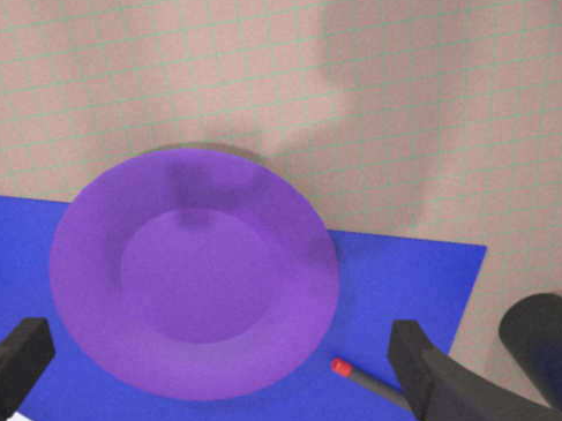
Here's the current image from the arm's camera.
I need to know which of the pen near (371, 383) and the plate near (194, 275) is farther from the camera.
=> The pen
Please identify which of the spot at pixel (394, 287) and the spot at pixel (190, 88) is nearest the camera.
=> The spot at pixel (190, 88)
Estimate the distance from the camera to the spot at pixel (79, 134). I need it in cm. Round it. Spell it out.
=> Twenty centimetres
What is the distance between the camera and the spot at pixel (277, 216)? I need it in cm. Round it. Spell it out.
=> Twenty-two centimetres
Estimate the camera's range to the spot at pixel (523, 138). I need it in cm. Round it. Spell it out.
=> Twenty-three centimetres
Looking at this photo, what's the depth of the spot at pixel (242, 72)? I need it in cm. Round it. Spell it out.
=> Twenty centimetres
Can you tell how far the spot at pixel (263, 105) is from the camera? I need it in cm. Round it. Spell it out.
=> Twenty-one centimetres
